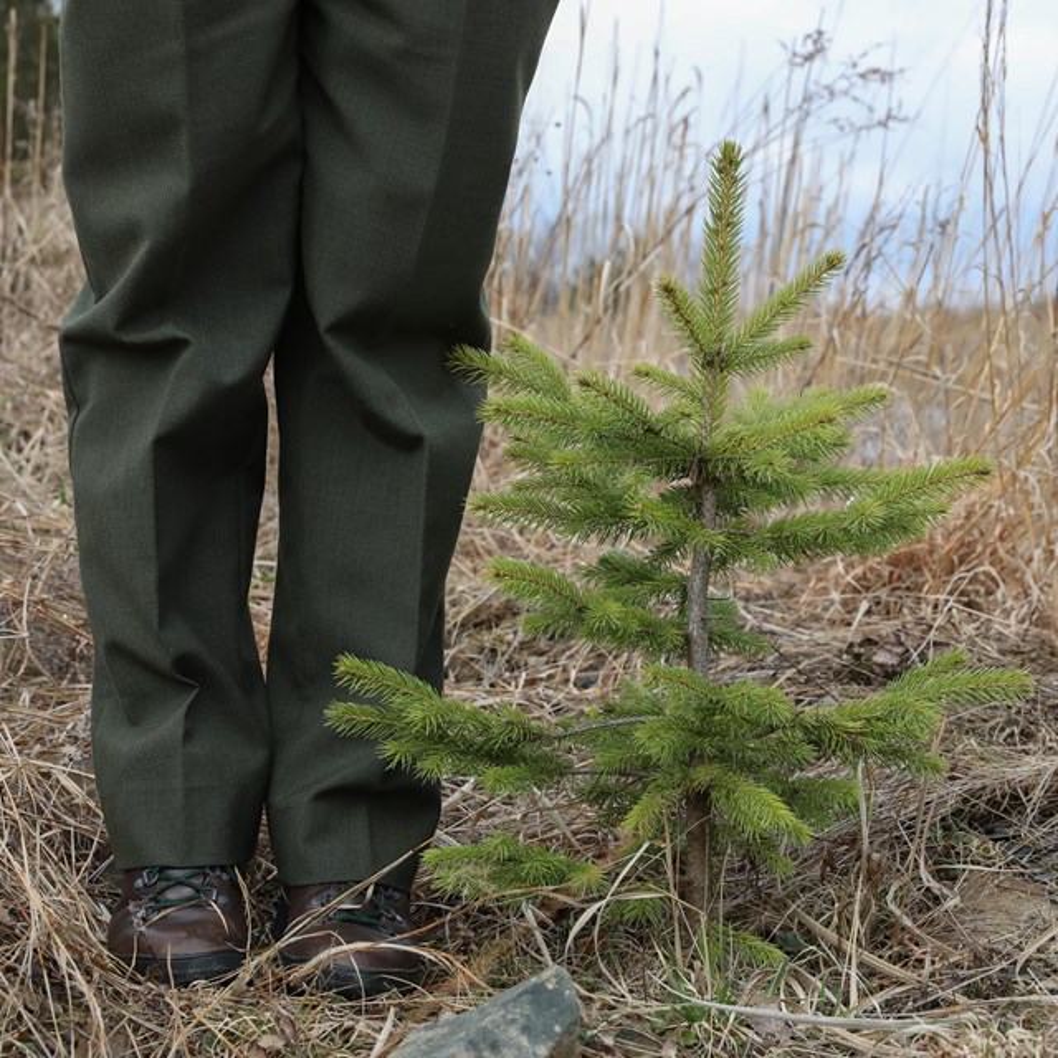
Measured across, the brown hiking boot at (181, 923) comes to 0.11 metres.
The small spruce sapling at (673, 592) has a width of 0.57 metres.
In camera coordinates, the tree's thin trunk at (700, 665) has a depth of 1.56 metres.
